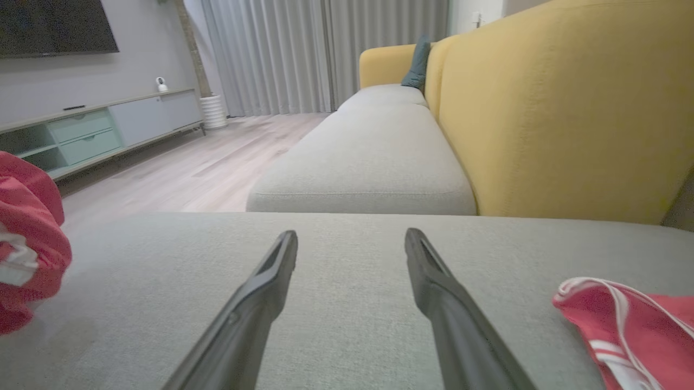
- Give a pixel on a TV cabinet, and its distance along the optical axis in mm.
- column 92, row 135, 1870 mm
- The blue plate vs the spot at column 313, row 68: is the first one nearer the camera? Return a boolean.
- Not in the image
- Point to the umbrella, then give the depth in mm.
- Umbrella not found
